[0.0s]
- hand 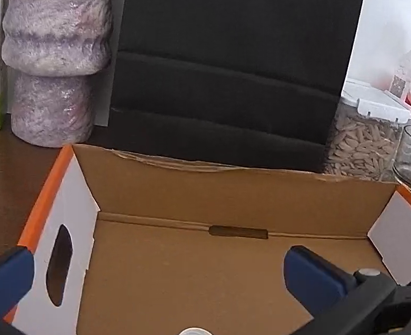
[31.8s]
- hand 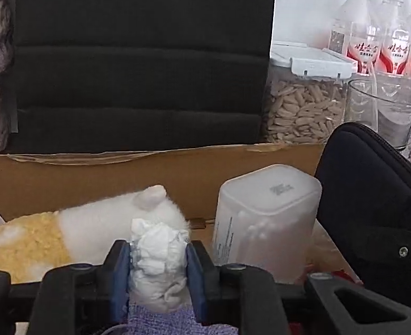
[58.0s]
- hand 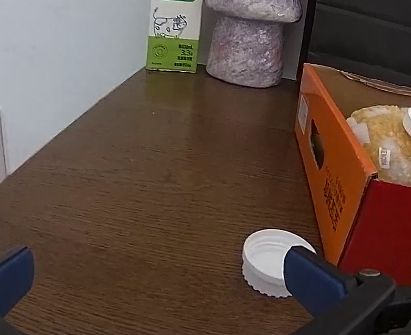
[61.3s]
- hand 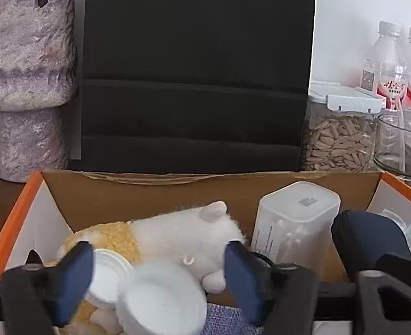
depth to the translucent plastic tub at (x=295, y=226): 9.9 inches.
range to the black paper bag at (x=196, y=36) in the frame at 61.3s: 16.1 inches.
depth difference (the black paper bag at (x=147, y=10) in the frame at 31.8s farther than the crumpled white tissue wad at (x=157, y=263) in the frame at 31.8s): 8.3 inches.
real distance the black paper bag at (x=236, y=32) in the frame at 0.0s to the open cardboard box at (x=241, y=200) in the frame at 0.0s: 7.0 inches.
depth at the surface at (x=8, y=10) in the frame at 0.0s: 14.7 inches.
